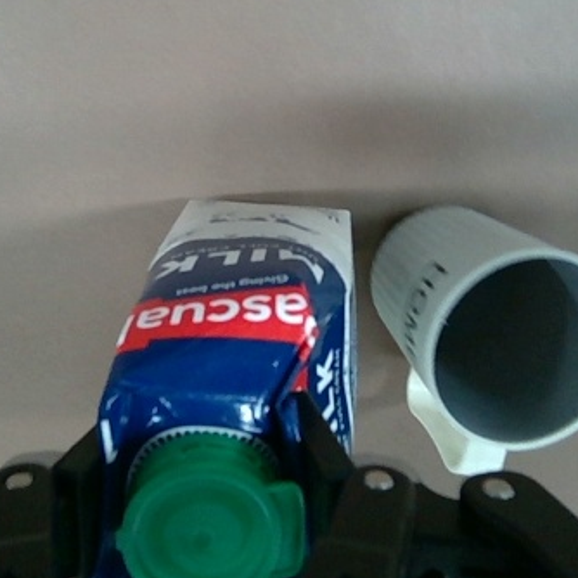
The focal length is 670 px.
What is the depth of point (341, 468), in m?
0.121
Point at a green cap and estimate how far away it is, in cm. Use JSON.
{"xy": [213, 530], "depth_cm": 12.0}
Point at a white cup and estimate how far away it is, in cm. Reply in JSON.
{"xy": [449, 274], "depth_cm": 26.1}
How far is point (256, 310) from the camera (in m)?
0.154
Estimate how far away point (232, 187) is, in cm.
33.2
